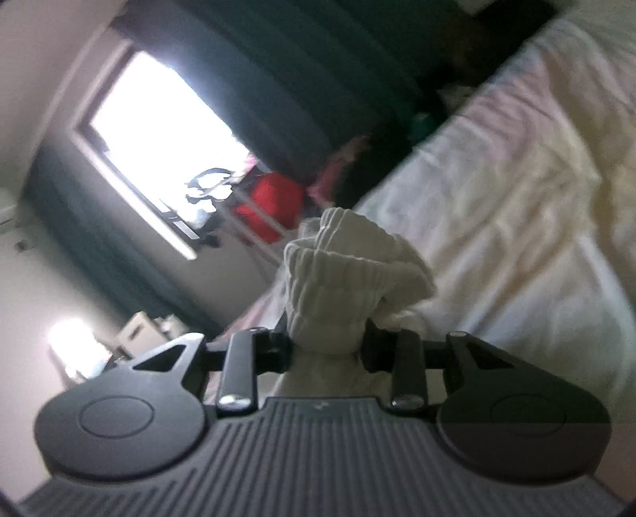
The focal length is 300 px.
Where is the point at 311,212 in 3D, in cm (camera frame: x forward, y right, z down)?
(155.2, -7.9, -19.2)

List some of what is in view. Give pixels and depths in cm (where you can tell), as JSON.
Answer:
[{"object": "bed", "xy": [516, 191], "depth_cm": 29.9}, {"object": "ribbed white cuff", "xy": [341, 271]}]

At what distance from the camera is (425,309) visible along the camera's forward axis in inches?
11.75

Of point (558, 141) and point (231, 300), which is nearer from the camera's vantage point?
point (558, 141)

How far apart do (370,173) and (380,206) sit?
1.748ft

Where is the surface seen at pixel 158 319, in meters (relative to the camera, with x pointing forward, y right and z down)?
(1.829, -1.204, 0.508)

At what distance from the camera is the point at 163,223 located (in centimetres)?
182.2

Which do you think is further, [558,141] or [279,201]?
[279,201]

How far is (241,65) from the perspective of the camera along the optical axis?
4.472 ft

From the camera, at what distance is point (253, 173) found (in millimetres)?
1685

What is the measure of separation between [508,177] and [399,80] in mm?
1404

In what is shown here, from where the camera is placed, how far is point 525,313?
7.40 inches

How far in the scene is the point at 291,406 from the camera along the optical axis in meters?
0.057

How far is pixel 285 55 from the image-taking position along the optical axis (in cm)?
136.0

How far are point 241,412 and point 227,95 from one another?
5.618 feet

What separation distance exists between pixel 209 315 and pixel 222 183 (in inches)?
45.68

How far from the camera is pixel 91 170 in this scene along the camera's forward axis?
159.4cm

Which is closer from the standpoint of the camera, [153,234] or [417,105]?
[417,105]
